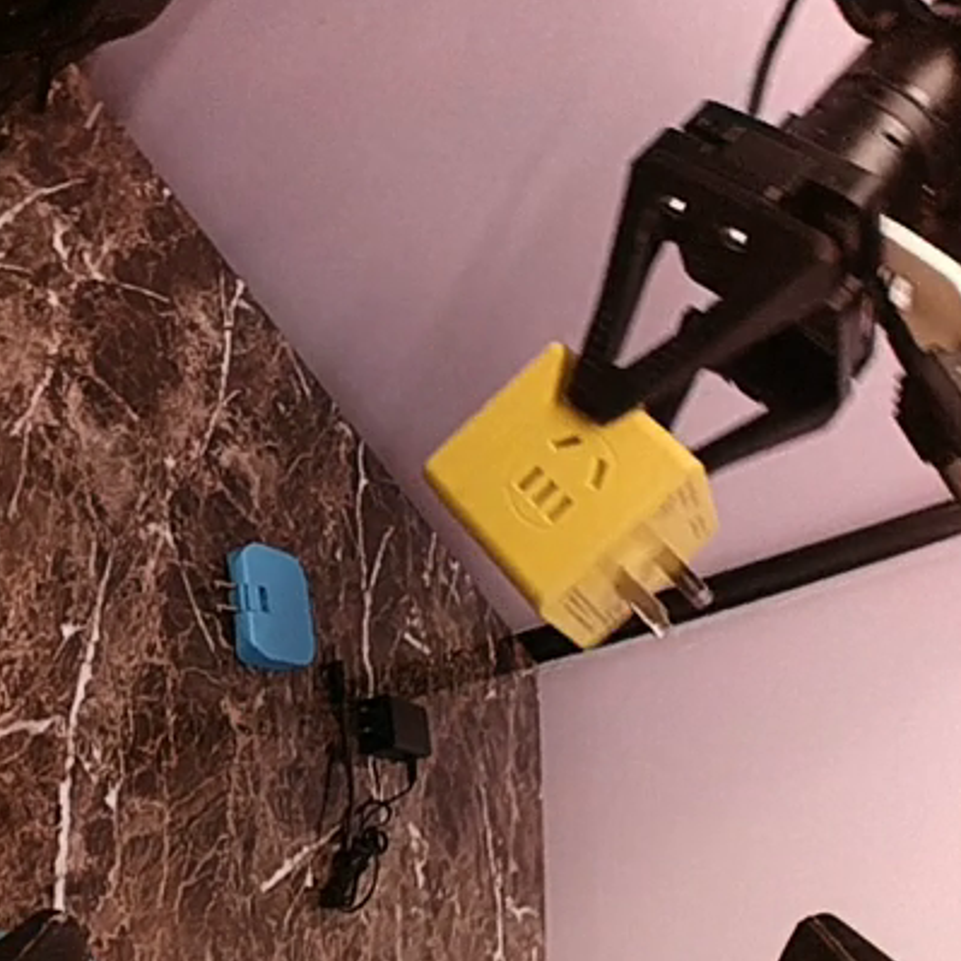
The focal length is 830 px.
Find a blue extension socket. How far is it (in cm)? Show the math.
Position in the image: (273, 637)
Edge pixels: (266, 544), (278, 671)
Apparent span = sqrt((278 - 266)**2 + (671 - 544)**2) = 128 px
Real span ~ 7.0 cm
Depth = focal length * real span / apparent span = 830 * 7.0 / 128 = 45.4 cm
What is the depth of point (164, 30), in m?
0.45
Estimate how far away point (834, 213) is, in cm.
19.7
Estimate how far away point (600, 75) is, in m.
0.47
